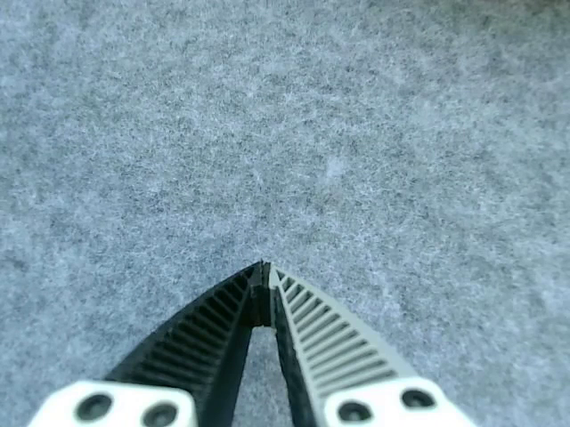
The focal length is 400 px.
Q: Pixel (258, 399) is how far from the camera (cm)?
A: about 12.2 centimetres
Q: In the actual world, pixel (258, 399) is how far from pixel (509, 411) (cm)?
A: about 7.5 centimetres
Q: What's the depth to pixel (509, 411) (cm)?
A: about 12.0 centimetres
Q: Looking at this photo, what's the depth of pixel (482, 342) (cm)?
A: about 12.3 centimetres
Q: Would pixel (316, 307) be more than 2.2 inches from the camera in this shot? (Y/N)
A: Y
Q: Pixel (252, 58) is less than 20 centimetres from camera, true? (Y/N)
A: Y
